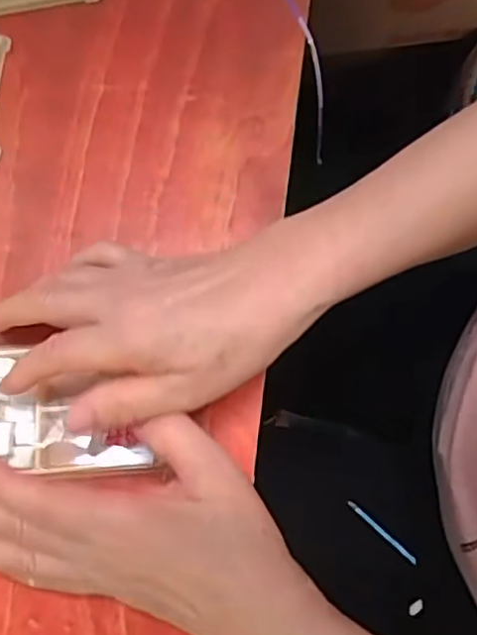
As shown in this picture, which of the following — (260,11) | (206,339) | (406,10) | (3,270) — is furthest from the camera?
(406,10)

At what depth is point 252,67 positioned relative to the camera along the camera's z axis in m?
0.403

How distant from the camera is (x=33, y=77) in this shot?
0.399 meters

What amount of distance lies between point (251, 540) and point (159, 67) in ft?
0.974

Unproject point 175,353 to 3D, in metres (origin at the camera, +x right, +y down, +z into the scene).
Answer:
(-0.030, 0.016, 0.285)

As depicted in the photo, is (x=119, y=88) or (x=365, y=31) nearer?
(x=119, y=88)

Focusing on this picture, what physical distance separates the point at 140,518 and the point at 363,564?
234 millimetres

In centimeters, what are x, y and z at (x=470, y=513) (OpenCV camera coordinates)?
(13.2, 11.2, 36.6)

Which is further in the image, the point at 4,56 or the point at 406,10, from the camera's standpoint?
the point at 406,10

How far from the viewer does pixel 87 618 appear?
0.321 meters

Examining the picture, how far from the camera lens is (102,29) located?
0.412m

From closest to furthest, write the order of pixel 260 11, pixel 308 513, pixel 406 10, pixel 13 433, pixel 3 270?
pixel 13 433
pixel 3 270
pixel 260 11
pixel 308 513
pixel 406 10

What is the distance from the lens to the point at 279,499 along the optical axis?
18.77 inches

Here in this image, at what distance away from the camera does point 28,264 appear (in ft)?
1.210

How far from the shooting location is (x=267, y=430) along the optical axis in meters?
0.524

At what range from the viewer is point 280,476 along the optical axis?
1.612 feet

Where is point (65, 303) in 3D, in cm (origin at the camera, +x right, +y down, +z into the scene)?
(-8.8, -0.7, 30.9)

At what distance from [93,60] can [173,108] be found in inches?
2.57

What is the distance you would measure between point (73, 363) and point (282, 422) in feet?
0.902

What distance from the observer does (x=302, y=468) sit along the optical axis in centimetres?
50.0

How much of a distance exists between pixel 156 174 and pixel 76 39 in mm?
119

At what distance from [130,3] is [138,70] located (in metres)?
0.055

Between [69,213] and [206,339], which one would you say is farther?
[69,213]
